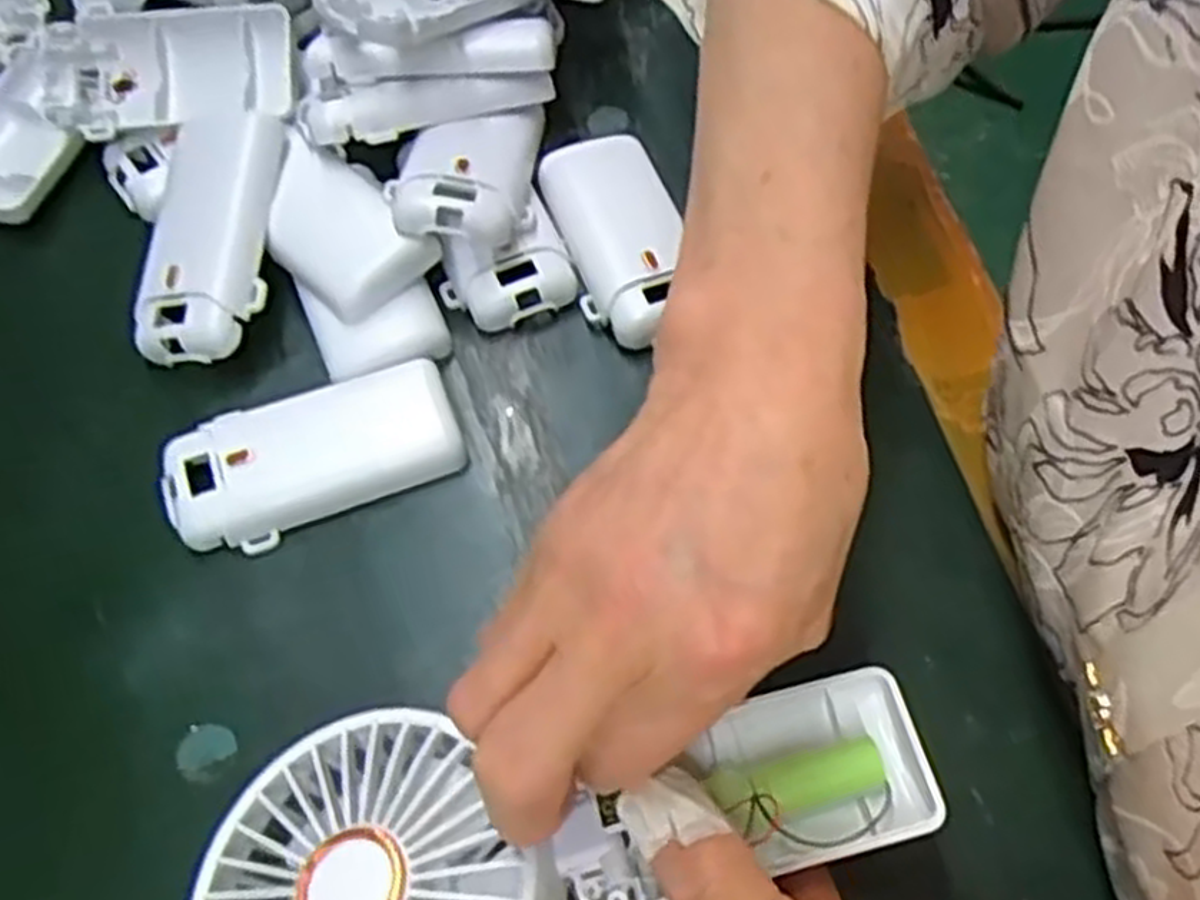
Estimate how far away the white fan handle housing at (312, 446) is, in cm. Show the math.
Opposite edges: (165, 513), (452, 407)
Real size ≈ 10.1 cm
Size in the image = sqrt((452 - 165)^2 + (513 - 407)^2) = 306 px
Focal length ≈ 1030 px
Depth = focal length * real size / size in the image = 1030 * 10.1 / 306 = 34.0 cm
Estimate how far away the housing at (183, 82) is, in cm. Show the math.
Opposite edges: (38, 80), (293, 63)
Real size ≈ 9.6 cm
Size in the image = sqrt((293 - 38)^2 + (80 - 63)^2) = 256 px
Depth = focal length * real size / size in the image = 1030 * 9.6 / 256 = 38.6 cm
